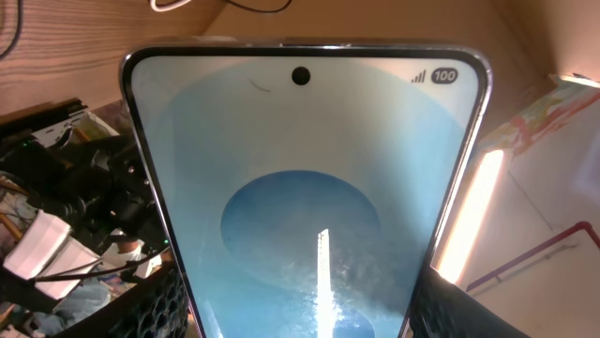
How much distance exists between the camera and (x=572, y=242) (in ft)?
5.823

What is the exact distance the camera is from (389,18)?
0.737 m

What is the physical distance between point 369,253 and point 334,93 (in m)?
0.044

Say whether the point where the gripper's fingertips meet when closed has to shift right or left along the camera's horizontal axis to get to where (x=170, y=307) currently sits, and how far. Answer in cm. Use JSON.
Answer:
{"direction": "left", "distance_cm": 3.4}

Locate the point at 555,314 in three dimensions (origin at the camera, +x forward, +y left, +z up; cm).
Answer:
(172.0, -145.7, -82.1)

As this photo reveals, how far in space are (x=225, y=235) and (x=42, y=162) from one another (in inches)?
19.49

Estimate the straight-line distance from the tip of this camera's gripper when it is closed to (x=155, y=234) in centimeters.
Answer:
40.6

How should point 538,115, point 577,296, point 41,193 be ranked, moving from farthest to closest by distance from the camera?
point 538,115 → point 577,296 → point 41,193

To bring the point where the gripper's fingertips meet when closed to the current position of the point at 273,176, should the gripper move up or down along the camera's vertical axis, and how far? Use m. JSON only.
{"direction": "up", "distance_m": 0.032}

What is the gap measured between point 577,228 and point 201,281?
2.354 m

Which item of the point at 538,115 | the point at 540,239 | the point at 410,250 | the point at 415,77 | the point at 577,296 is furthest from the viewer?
the point at 538,115

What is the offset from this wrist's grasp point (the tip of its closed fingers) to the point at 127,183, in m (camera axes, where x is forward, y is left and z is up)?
(0.244, 0.194, 0.019)

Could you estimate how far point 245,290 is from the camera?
0.292ft

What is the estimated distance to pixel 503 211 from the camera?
2.049m

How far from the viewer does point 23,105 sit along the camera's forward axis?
422 mm

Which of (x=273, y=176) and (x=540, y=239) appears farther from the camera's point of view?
(x=540, y=239)

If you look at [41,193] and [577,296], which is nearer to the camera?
[41,193]

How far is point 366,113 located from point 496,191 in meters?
2.133

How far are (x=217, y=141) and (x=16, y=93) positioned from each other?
0.483m

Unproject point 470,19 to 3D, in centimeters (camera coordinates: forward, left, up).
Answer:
(71.9, -40.5, 36.0)

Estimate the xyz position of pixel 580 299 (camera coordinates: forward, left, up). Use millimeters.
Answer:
(1676, -1558, -720)

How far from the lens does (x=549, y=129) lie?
2.075 m

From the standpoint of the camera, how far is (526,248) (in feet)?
6.221

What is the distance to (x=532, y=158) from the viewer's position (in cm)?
207.5

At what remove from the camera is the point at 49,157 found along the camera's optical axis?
0.438 meters

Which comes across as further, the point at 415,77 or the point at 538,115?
the point at 538,115
